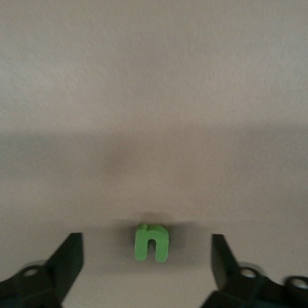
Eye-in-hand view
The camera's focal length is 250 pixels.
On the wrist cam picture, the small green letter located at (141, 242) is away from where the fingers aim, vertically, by 0.5 centimeters up.
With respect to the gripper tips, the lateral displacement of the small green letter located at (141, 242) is 0.4 centimeters to the left.
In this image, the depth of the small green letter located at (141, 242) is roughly 16.6 centimeters.
